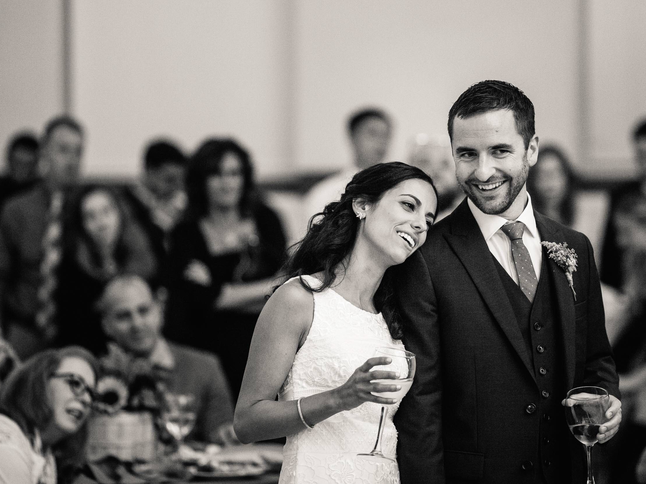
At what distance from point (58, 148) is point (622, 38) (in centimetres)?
577

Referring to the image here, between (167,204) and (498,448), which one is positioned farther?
(167,204)

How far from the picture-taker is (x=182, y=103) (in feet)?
49.5

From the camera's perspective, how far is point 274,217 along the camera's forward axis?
10252 mm

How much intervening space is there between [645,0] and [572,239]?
945cm

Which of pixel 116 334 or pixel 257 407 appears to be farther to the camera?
pixel 116 334

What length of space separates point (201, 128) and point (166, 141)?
3.30 metres

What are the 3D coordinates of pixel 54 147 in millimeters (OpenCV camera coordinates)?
(-1566, -551, 10911)

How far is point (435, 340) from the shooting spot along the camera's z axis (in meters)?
5.42

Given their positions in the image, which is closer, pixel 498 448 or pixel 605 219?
pixel 498 448

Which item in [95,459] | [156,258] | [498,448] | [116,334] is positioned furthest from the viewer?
[156,258]

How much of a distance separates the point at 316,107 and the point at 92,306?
5.41m

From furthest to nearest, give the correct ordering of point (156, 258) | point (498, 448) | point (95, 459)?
point (156, 258) → point (95, 459) → point (498, 448)

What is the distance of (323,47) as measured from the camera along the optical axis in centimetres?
1515

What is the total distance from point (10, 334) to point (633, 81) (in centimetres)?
644

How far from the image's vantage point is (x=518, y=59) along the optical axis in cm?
1517

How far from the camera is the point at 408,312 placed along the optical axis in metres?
5.51

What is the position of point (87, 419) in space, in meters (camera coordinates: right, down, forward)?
(-0.92, 0.70, 7.30)

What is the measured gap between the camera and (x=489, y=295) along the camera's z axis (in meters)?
5.40

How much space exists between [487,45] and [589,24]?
84 cm

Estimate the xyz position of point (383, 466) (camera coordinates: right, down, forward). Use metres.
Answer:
(0.18, 0.67, 5.59)

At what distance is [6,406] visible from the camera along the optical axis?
22.4ft

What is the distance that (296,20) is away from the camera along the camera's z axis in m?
15.3
